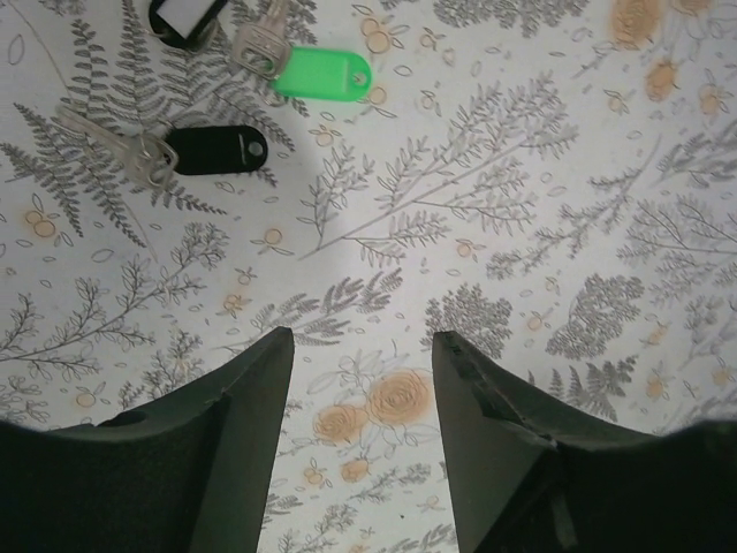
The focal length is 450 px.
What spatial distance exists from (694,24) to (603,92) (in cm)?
6.1

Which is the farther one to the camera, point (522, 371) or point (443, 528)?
point (443, 528)

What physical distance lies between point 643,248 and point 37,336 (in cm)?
35.0

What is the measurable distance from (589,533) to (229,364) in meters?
0.081

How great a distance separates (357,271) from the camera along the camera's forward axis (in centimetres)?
24.7

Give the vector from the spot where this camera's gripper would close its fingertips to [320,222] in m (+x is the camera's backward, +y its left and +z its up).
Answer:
(-0.086, 0.023, 0.050)

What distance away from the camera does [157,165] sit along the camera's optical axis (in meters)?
0.210

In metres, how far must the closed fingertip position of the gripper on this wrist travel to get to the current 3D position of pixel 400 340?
0.120

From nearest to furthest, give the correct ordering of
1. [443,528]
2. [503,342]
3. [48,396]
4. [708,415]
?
1. [48,396]
2. [503,342]
3. [443,528]
4. [708,415]

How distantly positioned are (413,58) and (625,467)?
217 millimetres

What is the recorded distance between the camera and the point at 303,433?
0.894 feet

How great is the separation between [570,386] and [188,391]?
28.0cm

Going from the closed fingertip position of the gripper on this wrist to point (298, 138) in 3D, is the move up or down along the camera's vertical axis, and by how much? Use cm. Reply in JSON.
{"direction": "up", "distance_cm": 8.9}

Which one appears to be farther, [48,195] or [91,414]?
[91,414]

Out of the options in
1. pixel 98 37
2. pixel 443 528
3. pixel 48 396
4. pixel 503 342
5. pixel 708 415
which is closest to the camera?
pixel 98 37

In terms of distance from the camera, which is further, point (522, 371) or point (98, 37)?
point (522, 371)

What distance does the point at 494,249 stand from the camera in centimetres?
26.1

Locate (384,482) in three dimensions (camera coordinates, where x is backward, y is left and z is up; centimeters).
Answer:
(-29.7, -0.8, -13.3)

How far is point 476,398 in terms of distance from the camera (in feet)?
0.307

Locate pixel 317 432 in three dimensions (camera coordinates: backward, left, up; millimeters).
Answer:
(-274, 33, -92)

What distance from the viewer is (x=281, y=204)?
8.98 inches

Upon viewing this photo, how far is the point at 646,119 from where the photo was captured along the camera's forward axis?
0.837ft

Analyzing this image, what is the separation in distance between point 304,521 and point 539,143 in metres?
0.276

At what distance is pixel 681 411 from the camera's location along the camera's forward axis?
13.22 inches

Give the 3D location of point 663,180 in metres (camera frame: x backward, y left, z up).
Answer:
(-0.270, -0.178, 0.062)

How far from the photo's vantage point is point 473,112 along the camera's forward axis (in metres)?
0.234

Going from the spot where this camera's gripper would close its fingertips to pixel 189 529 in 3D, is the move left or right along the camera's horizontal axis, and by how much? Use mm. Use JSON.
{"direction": "left", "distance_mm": 25}
